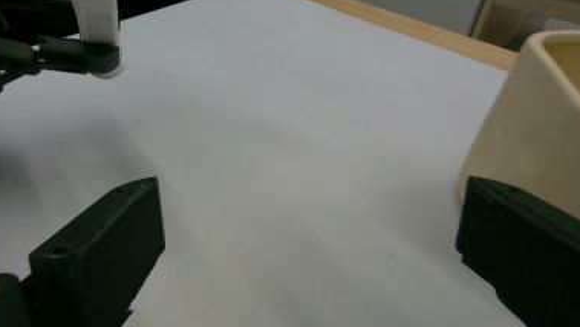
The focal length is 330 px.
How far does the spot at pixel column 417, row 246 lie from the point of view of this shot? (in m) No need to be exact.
Roughly 0.21 meters.
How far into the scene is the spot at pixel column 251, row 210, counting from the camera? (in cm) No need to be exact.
I'd say 23 centimeters.
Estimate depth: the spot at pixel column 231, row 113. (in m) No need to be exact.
The depth is 0.31 meters.
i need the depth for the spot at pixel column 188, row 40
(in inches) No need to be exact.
That's 17 inches.
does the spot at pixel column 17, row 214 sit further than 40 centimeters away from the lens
no
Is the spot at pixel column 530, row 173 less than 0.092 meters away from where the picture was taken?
no
